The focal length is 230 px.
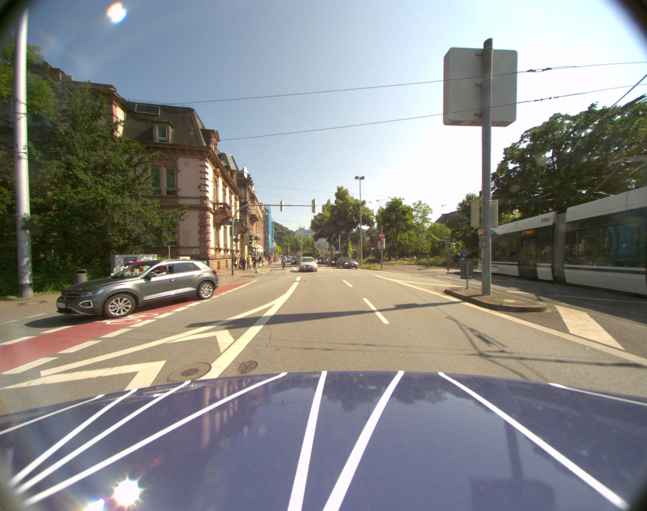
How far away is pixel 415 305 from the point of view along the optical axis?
7945 millimetres

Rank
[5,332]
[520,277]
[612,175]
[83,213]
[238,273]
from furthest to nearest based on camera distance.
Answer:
[612,175] > [238,273] > [520,277] > [83,213] > [5,332]

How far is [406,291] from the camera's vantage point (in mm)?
11338

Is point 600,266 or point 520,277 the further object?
point 520,277

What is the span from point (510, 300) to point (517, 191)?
127 feet

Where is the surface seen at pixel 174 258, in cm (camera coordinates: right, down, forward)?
(-1167, 7, 1766)

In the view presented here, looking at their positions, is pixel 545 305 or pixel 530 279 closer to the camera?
pixel 545 305

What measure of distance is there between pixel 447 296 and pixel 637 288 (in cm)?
568

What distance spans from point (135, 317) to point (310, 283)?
322 inches

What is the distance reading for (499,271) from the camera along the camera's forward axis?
53.7ft

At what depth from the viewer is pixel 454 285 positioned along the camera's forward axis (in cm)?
1364

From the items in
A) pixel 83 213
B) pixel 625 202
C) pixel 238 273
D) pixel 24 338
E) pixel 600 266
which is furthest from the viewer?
pixel 238 273

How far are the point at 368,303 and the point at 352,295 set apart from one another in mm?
1915

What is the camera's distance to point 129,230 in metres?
11.2

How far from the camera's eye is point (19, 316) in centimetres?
745

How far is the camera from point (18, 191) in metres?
9.20

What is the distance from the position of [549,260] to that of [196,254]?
23069 millimetres

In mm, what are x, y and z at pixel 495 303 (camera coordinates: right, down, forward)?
(5485, 1458, 7300)

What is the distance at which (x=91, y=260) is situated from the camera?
1338cm

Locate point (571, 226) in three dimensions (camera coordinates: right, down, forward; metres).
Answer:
(11.15, -1.40, 10.24)

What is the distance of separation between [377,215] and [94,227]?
4990 cm

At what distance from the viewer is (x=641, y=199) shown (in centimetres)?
727

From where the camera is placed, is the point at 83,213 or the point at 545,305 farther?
the point at 83,213
